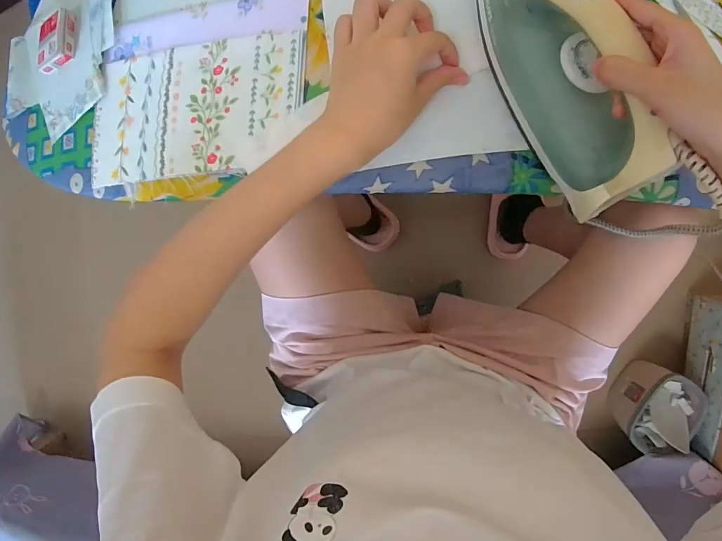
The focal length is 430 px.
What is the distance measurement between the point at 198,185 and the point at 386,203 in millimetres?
515

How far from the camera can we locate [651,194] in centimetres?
30.7

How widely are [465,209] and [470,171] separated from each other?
568 mm

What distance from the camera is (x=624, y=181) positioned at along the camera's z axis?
0.230 metres

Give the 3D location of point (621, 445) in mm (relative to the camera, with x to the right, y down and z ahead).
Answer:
(555, 382, 755)

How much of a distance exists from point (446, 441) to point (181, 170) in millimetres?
301

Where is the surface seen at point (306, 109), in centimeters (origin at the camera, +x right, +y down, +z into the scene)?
(-4.6, -12.9, 33.0)

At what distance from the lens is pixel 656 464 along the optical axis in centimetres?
68.2

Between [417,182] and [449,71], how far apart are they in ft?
0.304

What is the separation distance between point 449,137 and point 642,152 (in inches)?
5.97

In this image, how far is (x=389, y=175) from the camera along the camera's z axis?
1.103 ft

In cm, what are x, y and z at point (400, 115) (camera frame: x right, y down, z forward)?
(2.5, -10.7, 28.5)

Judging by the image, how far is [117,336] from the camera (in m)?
0.272

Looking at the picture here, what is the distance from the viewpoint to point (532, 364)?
0.460 meters

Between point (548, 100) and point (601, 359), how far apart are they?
0.327m

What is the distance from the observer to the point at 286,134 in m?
0.332

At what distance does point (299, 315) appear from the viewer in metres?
0.470

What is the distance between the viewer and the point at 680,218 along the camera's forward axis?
347mm
